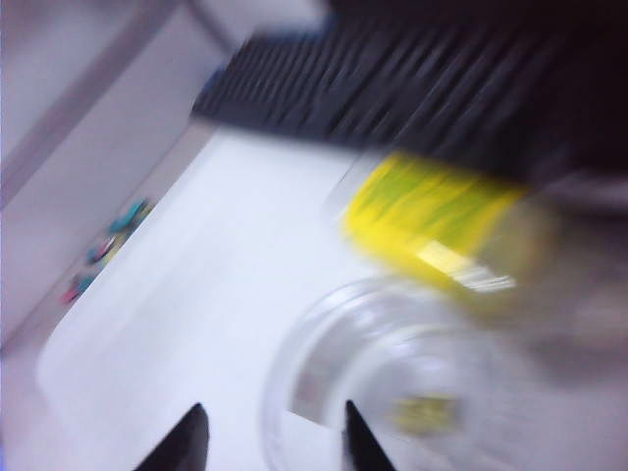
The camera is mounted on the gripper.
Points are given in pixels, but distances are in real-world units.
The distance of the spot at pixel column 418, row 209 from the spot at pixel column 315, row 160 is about 19.4 cm.
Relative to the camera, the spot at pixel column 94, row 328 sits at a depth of 45.6 cm.
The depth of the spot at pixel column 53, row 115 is 62.0 cm.
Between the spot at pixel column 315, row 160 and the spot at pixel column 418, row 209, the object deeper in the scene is the spot at pixel column 315, row 160.
